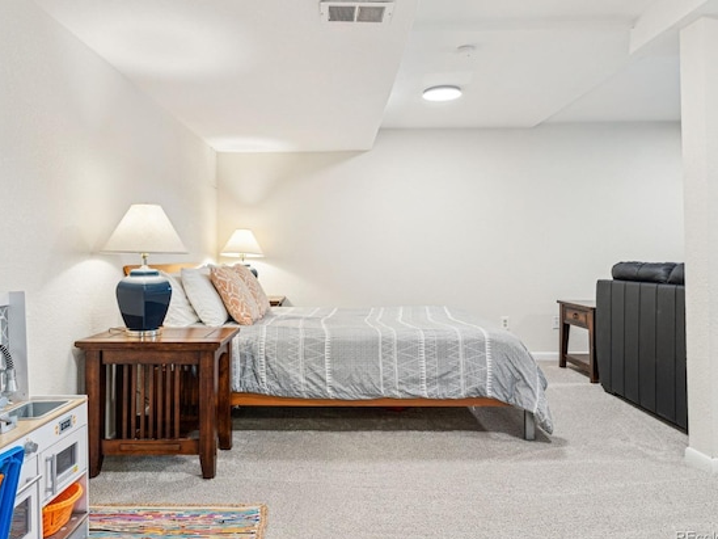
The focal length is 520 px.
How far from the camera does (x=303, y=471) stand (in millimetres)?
2569

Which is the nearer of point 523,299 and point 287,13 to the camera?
point 287,13

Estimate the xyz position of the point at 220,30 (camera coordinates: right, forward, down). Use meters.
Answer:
(-0.68, 2.51, -1.17)

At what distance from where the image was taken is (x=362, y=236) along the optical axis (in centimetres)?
549

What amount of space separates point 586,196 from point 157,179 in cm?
428

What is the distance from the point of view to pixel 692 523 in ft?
6.80

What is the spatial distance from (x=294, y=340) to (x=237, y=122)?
207 cm

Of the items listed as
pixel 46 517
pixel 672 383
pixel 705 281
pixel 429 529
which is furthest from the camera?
pixel 672 383

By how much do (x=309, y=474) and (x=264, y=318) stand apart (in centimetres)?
149

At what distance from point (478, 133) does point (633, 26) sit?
241cm

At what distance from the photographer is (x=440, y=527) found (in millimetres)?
2022

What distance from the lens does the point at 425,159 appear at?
5.48 meters

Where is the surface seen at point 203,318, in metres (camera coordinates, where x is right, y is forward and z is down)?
(-1.00, 3.28, 0.31)

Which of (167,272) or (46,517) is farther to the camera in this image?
(167,272)

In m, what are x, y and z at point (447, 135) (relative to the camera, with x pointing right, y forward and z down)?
(0.93, 5.48, -1.41)

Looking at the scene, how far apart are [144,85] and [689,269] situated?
331 cm

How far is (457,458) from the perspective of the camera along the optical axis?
2754 millimetres

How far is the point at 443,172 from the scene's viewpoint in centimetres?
548

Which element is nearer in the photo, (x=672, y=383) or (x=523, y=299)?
(x=672, y=383)

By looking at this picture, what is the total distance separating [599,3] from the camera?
9.30 feet

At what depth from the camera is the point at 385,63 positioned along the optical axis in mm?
2957

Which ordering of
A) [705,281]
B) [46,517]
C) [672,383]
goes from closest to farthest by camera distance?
[46,517] < [705,281] < [672,383]

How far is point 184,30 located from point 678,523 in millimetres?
3046
